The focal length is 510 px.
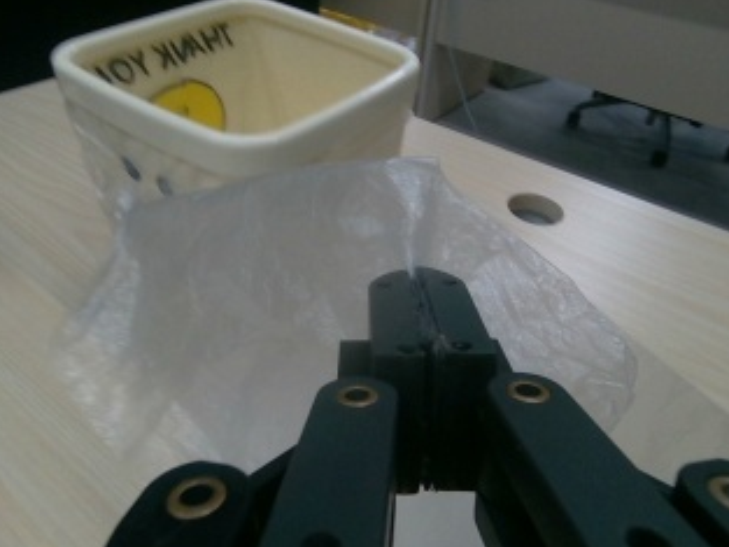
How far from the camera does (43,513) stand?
9.39 inches

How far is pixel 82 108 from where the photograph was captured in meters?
0.26

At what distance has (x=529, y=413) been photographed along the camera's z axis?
6.7 centimetres

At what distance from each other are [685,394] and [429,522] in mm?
186

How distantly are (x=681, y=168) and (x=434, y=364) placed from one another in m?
2.15

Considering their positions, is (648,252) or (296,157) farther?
(648,252)

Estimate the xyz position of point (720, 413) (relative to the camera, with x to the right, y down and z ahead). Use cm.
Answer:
(21.6, 8.5, 30.5)

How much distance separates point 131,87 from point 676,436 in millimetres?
384

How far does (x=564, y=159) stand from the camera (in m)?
1.85

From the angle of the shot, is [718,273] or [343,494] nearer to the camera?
[343,494]

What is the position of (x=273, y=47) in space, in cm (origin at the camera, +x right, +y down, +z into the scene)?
(-6.5, -16.1, 36.1)

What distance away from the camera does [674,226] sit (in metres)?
0.45

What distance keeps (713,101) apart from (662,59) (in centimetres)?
17.6

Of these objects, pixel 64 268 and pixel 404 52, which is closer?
pixel 404 52

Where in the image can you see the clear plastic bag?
(257,285)

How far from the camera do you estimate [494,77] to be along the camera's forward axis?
7.601 ft

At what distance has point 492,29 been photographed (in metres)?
1.60

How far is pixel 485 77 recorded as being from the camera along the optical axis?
7.257 ft
